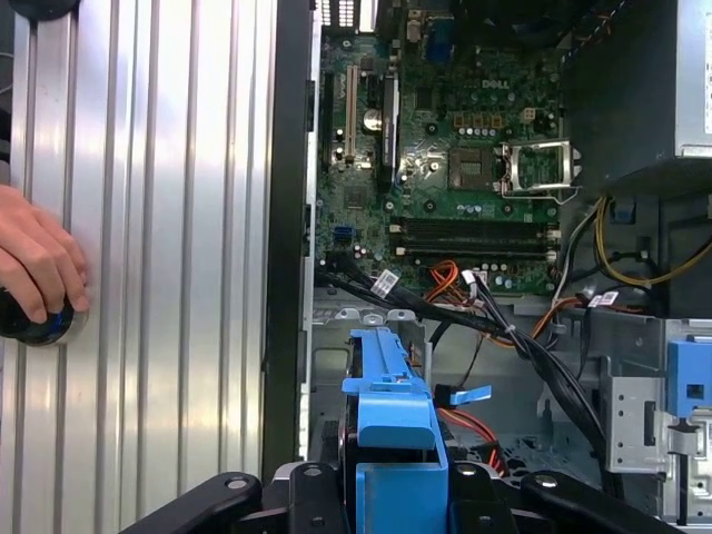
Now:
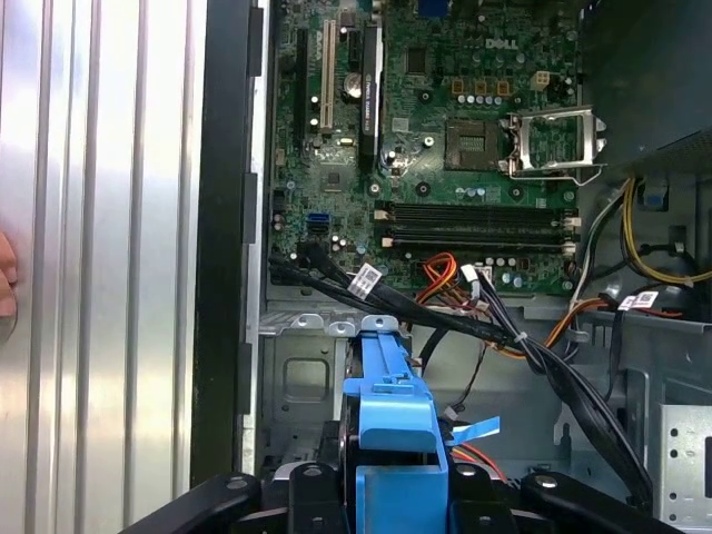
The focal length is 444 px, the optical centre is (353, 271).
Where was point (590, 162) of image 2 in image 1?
[568, 185]
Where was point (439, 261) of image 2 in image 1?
[444, 267]
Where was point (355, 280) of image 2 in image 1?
[377, 283]
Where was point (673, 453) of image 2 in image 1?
[620, 413]
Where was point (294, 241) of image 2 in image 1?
[322, 250]
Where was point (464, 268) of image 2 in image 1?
[464, 273]
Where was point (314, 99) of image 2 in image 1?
[339, 131]
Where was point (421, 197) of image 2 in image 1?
[428, 213]
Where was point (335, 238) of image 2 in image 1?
[357, 247]
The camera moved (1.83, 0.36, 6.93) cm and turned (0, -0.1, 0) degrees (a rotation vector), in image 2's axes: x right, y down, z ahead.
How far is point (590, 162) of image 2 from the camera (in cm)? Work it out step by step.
Same point in image 1: (568, 185)
Lens distortion: small
With the camera's turn undone = (568, 185) rotated by (0, 0.1, 0) degrees = (569, 185)
Shift in y = 185 − 162 = 23 px
Pixels from centre = 185 − 271 = -86 px
Depth = (focal length × move down − pixels from centre × move ahead) ÷ shift = (444 × 0.36 − (-86) × 6.93) ÷ 23 = (159.84 − (-595.98)) ÷ 23 = 755.82 ÷ 23 = 32.9 cm
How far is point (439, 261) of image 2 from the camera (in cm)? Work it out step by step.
Same point in image 1: (444, 267)
Lens distortion: small
With the camera's turn undone = (444, 267) rotated by (0, 0.1, 0) degrees = (445, 267)
Shift in x = 445 − 439 = 6 px, too small to triangulate
Depth ≈ 30.9 cm
